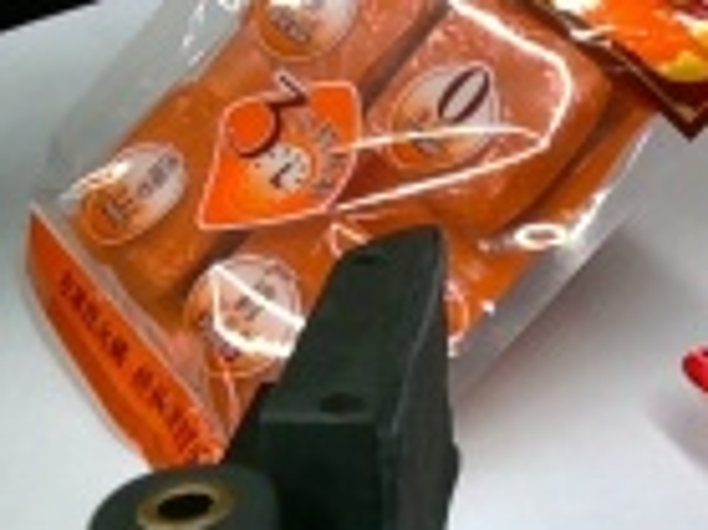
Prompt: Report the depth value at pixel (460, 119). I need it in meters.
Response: 0.317

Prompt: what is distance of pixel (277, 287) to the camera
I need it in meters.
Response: 0.331

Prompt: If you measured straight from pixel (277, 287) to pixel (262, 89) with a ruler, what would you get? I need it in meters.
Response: 0.065

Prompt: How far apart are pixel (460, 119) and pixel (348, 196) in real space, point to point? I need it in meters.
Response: 0.040

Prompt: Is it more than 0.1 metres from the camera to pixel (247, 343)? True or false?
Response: true

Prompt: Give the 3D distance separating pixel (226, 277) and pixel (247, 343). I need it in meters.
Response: 0.023

